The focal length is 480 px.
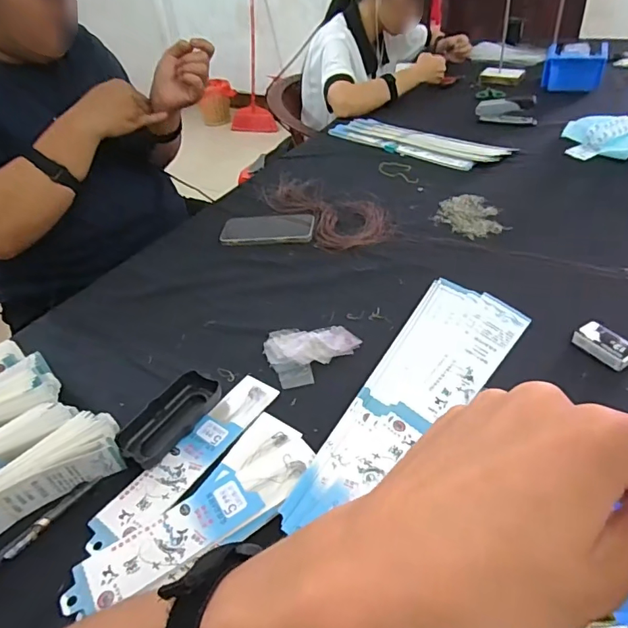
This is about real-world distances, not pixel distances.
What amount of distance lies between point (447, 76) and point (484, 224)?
0.83 m

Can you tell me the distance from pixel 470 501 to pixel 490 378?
1.254 ft

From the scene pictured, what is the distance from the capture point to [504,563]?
0.479 ft

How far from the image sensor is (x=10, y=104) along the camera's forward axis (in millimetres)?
860

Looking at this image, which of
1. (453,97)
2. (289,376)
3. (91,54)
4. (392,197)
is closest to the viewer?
(289,376)

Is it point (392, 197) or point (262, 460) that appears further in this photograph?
point (392, 197)

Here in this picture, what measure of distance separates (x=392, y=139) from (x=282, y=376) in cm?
72.9

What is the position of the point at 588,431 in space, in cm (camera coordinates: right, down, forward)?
(8.7, 3.7, 15.4)

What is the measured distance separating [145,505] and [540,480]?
38.2cm

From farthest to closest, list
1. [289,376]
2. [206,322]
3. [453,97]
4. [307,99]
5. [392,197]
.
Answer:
[307,99], [453,97], [392,197], [206,322], [289,376]

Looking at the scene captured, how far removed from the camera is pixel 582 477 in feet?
0.49

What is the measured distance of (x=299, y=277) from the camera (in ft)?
2.34

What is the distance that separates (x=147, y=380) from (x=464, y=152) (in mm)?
779

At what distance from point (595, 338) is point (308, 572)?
47.9 centimetres

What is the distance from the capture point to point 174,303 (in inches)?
27.14

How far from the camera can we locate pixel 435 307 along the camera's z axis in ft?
1.92

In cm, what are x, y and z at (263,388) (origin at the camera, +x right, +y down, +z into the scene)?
(-5.5, 8.2, 53.2)

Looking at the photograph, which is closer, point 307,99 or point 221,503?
point 221,503

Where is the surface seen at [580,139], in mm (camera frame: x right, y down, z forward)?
(537, -352, 971)

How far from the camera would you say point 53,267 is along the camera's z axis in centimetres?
101.5

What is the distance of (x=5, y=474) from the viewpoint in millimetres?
432

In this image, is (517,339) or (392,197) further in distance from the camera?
(392,197)

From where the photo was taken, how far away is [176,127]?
92.5cm
